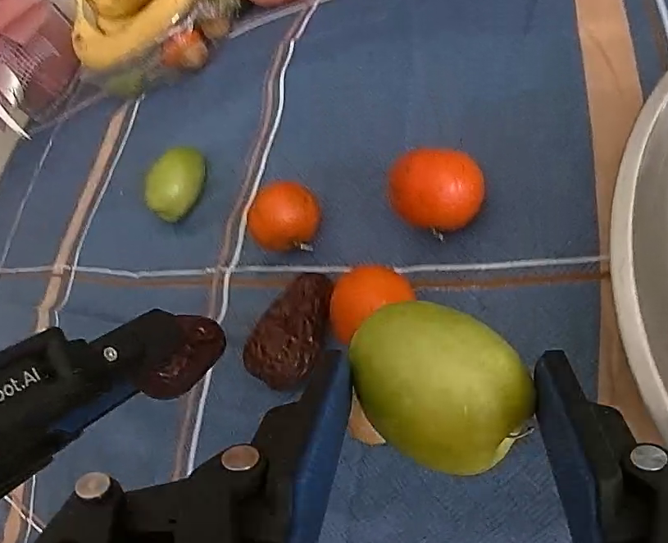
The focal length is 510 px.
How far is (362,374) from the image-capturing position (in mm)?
126

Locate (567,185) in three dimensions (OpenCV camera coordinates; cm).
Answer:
(9.7, -3.5, 19.1)

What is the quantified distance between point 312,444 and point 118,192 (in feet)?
1.22

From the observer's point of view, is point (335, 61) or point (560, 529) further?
point (335, 61)

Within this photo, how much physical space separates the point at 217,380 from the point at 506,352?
17.9cm

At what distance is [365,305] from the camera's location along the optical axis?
0.628 ft

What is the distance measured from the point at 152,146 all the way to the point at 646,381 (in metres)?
0.39

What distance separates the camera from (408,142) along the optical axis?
24.7cm

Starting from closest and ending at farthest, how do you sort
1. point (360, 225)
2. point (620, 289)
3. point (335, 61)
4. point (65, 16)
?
point (620, 289) → point (360, 225) → point (335, 61) → point (65, 16)

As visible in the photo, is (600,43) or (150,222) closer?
(600,43)

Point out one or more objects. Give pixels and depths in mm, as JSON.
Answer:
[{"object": "small green fruit", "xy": [175, 182], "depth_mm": 310}, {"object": "date", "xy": [187, 355], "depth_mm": 198}, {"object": "large green oval mango-like fruit", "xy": [440, 384], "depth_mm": 112}, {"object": "blue checked cloth", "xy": [482, 64], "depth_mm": 238}]

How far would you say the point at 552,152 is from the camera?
0.20 m

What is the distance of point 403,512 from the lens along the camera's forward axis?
0.590 ft

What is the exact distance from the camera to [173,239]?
0.33 meters

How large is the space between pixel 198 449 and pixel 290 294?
0.325ft

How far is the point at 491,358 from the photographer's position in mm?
113

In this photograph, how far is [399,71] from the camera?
0.27 meters

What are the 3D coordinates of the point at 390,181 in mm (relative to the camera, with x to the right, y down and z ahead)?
(23, -38, 209)
